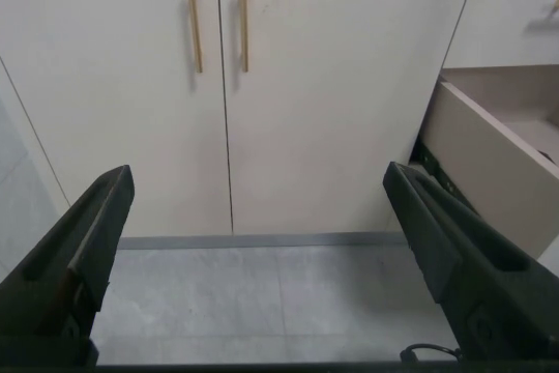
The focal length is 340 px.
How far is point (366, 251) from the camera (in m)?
1.040
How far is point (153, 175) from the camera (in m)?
0.812
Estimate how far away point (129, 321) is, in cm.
92.6
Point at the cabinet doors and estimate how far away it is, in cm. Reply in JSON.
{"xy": [321, 104], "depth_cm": 67.3}
